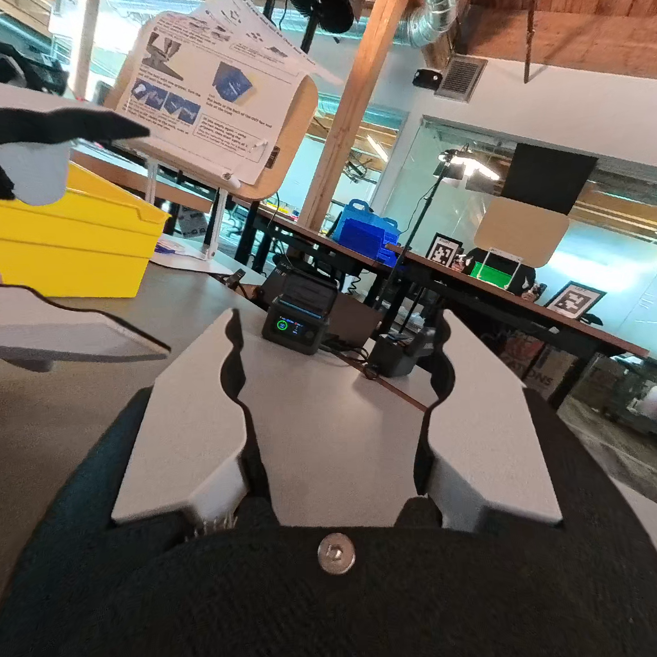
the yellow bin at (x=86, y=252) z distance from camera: 11.7 inches.
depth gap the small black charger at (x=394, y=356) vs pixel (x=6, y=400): 10.1 inches.
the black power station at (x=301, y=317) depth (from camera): 15.5 inches.
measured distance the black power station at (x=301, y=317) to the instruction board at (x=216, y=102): 17.2 inches.
